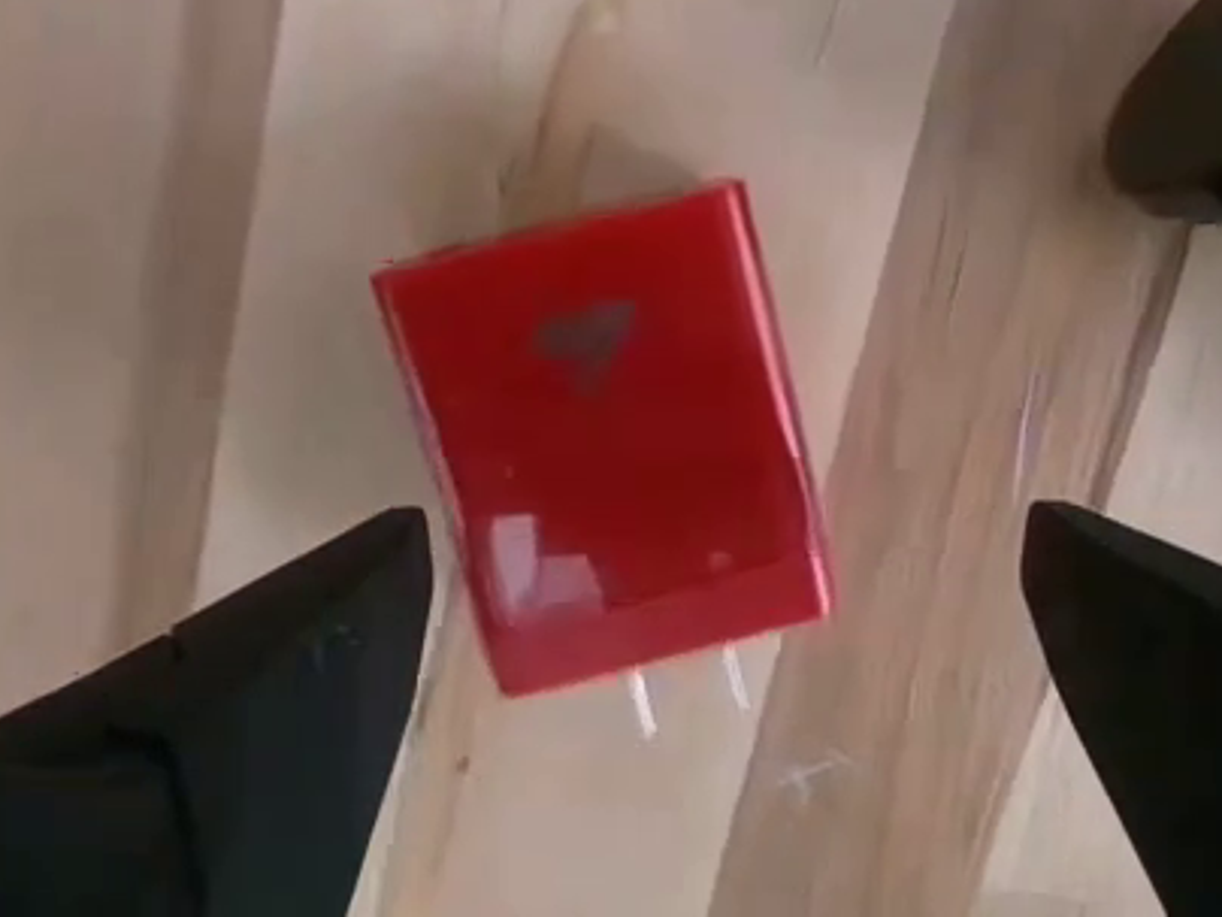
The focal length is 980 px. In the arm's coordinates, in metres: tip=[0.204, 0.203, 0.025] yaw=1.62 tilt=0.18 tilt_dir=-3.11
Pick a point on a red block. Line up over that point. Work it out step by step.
Red block: at (585, 331)
Where the gripper would land: (746, 527)
Offset right in the image ≈ -0.018 m
Offset up in the image ≈ 0.023 m
Image right, in the arm's axes = (cos(yaw), sin(yaw)) = (cos(1.62), sin(1.62)) = (-0.049, 0.999)
Image up, in the arm's axes = (-sin(yaw), cos(yaw)) = (-0.999, -0.049)
Move = offset right × image right + offset up × image up = -0.018 × (-0.049, 0.999) + 0.023 × (-0.999, -0.049) = (-0.022, -0.019) m
Target = tip + move = (0.204, 0.203) + (-0.022, -0.019) = (0.182, 0.184) m
Distance to move = √((-0.022)² + (-0.019)²) = 0.029 m
Lined up to begin with (within 0.02 m)? 0.029 ≥ 0.02, so no
